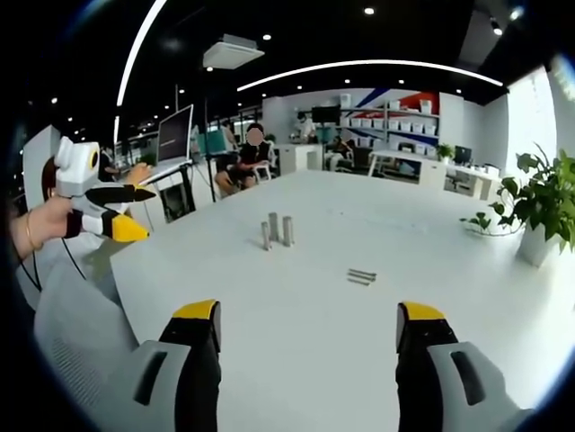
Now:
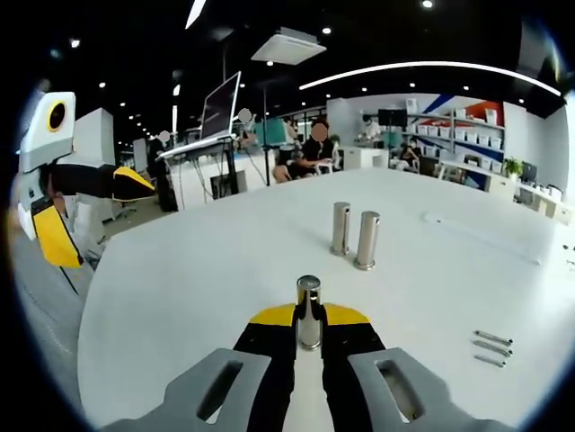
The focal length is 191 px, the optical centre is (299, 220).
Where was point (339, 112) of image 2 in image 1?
[274, 111]
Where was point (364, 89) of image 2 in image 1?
[299, 87]
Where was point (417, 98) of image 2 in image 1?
[351, 93]
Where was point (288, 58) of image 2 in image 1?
[228, 63]
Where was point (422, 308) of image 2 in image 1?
[318, 260]
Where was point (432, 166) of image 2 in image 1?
[366, 156]
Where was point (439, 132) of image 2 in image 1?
[373, 124]
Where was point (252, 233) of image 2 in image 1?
[222, 236]
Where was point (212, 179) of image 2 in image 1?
[162, 191]
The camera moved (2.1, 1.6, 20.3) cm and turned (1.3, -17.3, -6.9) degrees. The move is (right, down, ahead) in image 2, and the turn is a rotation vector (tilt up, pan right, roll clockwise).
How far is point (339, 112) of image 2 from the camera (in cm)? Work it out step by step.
In image 1: (274, 111)
Lens distortion: too large to triangulate
Estimated depth ≈ 525.8 cm
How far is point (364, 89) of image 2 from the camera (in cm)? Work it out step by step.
In image 1: (299, 87)
Lens distortion: too large to triangulate
Estimated depth ≈ 451.7 cm
